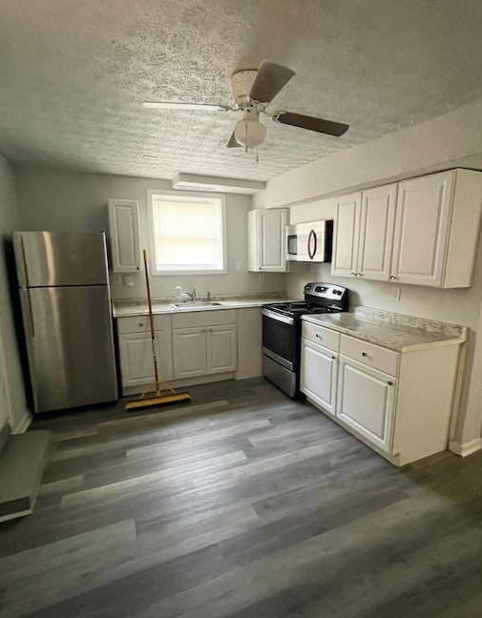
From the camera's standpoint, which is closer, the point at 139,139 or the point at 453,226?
the point at 453,226

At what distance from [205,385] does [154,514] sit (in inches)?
80.6

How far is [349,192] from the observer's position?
3130 millimetres

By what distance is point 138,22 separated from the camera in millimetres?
1387

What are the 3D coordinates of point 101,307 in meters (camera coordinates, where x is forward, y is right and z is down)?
(3.34, -1.36, 0.00)

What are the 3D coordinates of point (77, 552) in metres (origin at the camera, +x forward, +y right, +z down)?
(1.75, -0.86, 1.30)

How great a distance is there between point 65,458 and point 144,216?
2799 mm

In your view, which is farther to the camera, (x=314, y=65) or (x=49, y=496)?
(x=49, y=496)

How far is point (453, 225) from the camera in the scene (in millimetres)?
2187

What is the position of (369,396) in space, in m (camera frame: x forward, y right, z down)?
(2.48, 1.00, 0.68)

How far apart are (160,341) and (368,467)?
248 cm

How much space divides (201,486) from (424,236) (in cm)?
237

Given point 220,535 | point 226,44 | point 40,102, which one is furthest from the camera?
point 40,102

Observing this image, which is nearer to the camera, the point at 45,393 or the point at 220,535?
the point at 220,535

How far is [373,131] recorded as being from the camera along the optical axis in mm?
2469

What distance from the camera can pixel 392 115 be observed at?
2.18m

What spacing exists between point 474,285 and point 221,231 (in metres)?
3.11

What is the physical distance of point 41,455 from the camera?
247cm

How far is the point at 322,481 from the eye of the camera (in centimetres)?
222

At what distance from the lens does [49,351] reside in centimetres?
323

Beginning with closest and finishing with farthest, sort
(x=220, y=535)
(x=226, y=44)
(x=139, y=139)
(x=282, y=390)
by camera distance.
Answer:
(x=226, y=44)
(x=220, y=535)
(x=139, y=139)
(x=282, y=390)

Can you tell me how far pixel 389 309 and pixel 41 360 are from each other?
10.9 feet

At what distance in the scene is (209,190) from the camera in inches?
166
